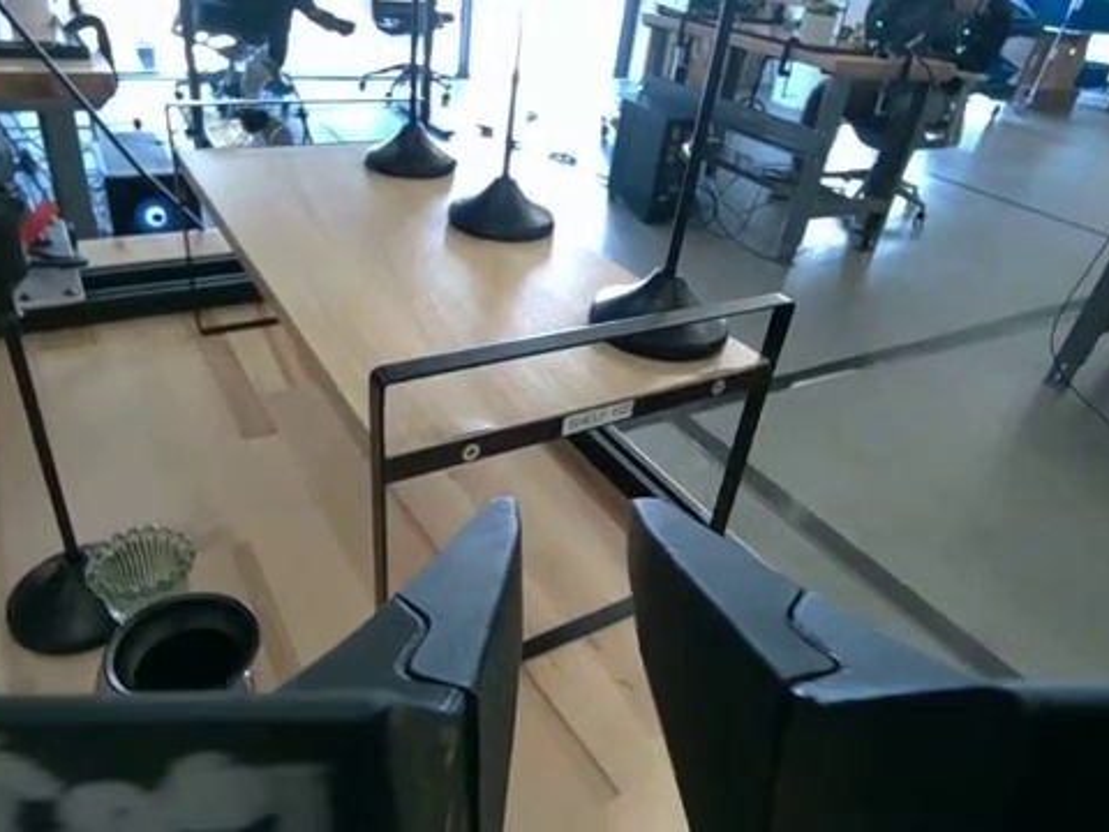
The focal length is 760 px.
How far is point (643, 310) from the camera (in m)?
0.357
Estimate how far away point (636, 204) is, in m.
3.547
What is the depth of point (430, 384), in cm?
31.2
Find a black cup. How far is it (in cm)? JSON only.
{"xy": [185, 645], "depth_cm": 17.8}
